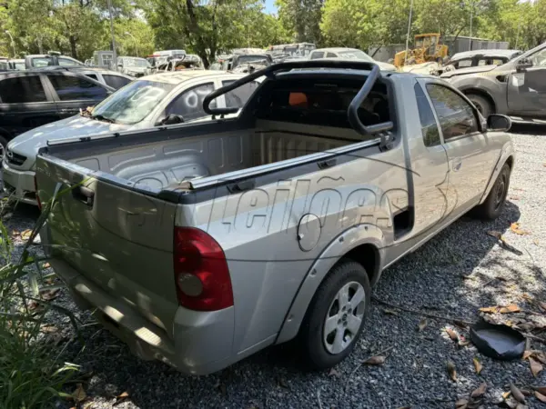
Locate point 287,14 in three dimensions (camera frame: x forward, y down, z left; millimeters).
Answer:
(54031, -22957, -1707)

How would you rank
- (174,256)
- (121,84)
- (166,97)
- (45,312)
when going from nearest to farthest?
(174,256)
(45,312)
(166,97)
(121,84)

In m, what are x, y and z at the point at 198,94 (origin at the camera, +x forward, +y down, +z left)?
(6.32, -1.57, 1.05)

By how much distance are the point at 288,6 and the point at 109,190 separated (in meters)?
56.6

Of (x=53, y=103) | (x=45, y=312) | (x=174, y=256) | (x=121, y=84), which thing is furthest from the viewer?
(x=121, y=84)

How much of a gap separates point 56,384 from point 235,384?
1.02 meters

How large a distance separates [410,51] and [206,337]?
37.4m

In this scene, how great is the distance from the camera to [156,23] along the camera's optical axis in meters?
15.1

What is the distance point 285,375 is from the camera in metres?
2.85

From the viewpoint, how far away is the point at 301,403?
8.68ft

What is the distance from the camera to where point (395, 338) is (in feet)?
10.6

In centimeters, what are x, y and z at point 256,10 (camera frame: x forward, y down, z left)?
(1741, -757, 66)

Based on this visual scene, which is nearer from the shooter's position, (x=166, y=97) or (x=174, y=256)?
(x=174, y=256)

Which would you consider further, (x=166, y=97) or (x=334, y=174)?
(x=166, y=97)

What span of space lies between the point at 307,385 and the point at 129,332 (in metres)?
1.14

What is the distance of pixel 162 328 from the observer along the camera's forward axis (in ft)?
7.38

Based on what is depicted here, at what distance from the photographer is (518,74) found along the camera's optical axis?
32.9ft

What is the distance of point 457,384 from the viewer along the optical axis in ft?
9.18

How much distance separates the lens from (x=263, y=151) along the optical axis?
448 cm

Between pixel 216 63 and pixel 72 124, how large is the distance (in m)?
13.2

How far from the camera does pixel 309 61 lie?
373cm

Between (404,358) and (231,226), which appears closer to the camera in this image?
(231,226)

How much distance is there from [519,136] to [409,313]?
335 inches
